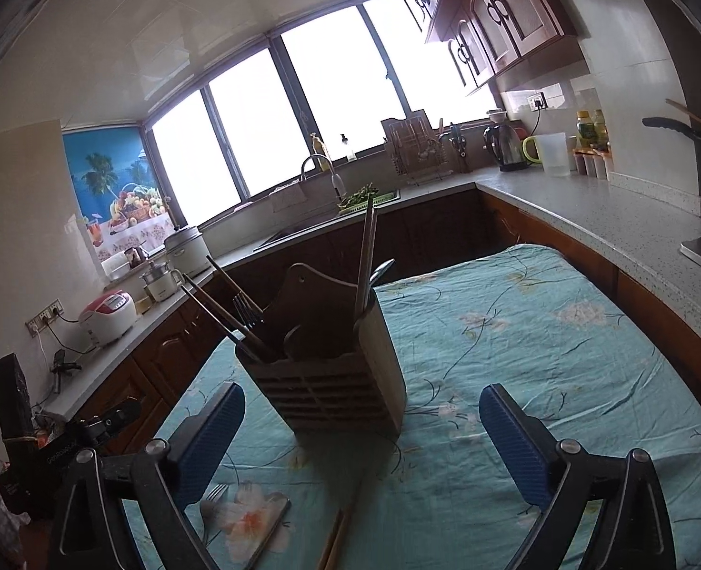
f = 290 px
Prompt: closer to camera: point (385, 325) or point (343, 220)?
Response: Point (385, 325)

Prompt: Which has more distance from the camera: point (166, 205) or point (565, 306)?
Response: Point (166, 205)

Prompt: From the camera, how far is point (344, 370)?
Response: Roughly 238 millimeters

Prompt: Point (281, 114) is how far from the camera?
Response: Roughly 2110 millimeters

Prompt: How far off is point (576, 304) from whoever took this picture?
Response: Roughly 308 millimeters

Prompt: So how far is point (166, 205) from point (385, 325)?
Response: Roughly 2457 millimeters

